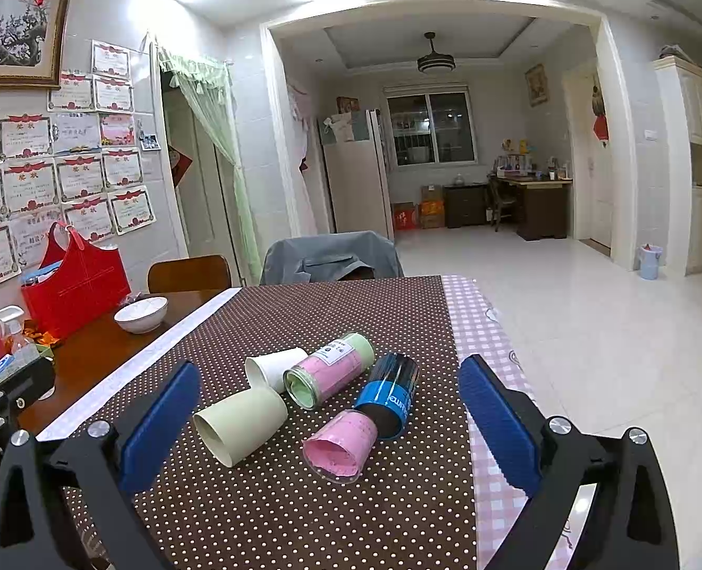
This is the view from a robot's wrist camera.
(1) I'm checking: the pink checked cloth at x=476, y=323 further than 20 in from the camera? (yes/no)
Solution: yes
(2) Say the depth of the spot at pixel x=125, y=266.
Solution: 124.7 cm
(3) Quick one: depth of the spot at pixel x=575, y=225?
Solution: 323.7 cm
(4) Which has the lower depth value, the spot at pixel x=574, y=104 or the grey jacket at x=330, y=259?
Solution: the grey jacket at x=330, y=259
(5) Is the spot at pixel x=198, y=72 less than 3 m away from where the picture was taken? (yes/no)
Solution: yes
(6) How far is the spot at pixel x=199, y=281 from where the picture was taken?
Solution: 118.4 cm
